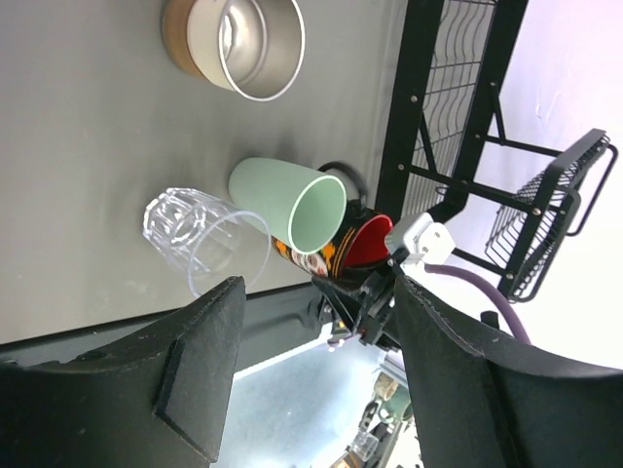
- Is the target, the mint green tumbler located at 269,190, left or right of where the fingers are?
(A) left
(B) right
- A
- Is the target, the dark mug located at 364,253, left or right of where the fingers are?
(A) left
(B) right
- B
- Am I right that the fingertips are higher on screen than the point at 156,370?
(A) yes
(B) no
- A
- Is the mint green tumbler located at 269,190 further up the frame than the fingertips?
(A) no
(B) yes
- B
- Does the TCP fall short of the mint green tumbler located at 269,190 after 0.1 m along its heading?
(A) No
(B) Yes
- B
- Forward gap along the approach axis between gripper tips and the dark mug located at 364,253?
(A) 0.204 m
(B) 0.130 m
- A
